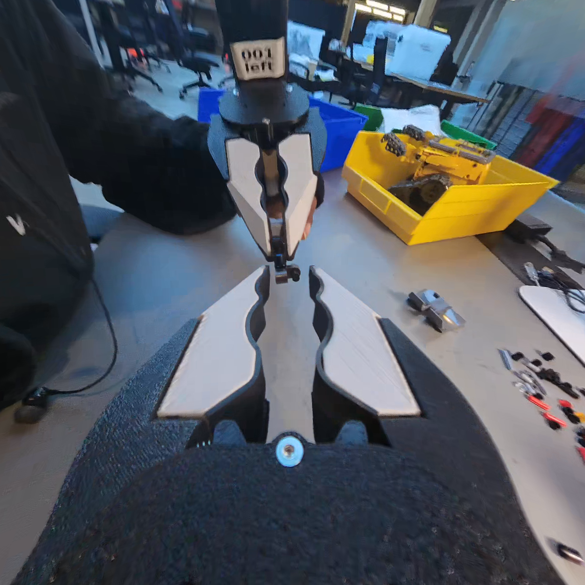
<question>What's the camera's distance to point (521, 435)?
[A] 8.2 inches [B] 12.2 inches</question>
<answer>A</answer>
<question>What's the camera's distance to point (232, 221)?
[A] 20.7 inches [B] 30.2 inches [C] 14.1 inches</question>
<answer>C</answer>
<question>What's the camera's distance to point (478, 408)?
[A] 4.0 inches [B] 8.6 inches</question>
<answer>B</answer>
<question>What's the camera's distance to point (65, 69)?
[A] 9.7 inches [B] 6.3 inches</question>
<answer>A</answer>
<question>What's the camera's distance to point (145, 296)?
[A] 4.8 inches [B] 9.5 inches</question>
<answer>B</answer>
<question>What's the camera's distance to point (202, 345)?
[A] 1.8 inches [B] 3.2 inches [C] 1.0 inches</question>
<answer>B</answer>
